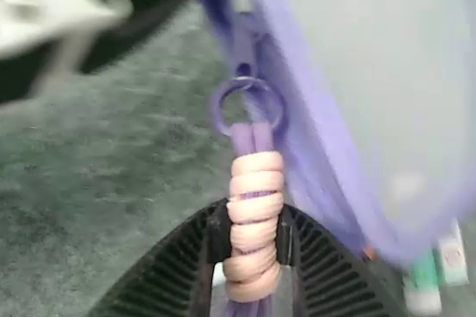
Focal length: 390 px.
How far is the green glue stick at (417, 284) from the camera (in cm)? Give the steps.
True size: about 1.9 cm
Opposite edges: (404, 286), (438, 282)
Size in the image = sqrt((438 - 404)^2 + (286 - 282)^2) = 34 px
Distance = focal length * true size / size in the image = 390 * 1.9 / 34 = 21.8 cm
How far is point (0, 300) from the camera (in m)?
0.20
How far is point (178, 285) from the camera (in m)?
0.09
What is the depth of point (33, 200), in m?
0.21
